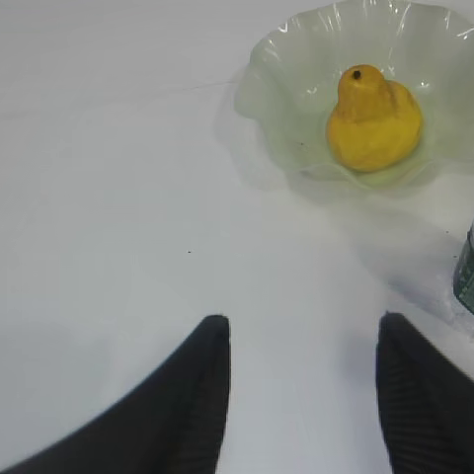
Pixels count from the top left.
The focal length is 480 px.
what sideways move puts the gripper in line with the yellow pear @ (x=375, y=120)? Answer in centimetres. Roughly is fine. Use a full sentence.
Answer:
The sideways correction needed to align the end effector with the yellow pear @ (x=375, y=120) is 6 cm right.
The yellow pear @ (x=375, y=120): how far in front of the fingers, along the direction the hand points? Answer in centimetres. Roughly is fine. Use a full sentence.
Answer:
The gripper's remaining advance to be level with the yellow pear @ (x=375, y=120) is 26 cm.
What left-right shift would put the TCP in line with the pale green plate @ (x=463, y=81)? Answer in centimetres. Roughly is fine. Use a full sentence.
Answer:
The arm's lateral step to align the jaws with the pale green plate @ (x=463, y=81) is 14 cm right.
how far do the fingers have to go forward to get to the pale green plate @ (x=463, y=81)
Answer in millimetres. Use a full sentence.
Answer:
The approach depth from the fingertips to the pale green plate @ (x=463, y=81) is about 329 mm.
